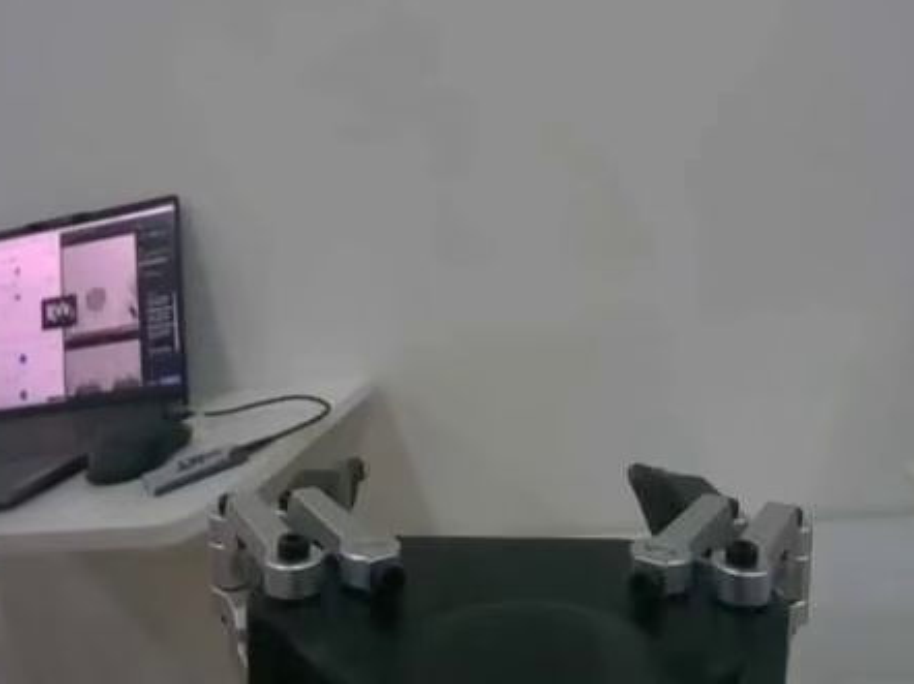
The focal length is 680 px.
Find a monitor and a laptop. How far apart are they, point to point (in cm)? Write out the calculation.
Monitor: pixel (63, 286), depth ≈ 86.5 cm
Laptop: pixel (67, 370), depth ≈ 84.8 cm
Gap in the image plane ≈ 10.8 cm
Depth gap = 86.5 − 84.8 = 1.7 cm
Distance = √(gap in the image plane² + depth gap²) = √(10.8² + 1.7²) = 10.9 cm
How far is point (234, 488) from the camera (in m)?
0.530
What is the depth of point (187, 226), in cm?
85.0
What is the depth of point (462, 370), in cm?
77.6
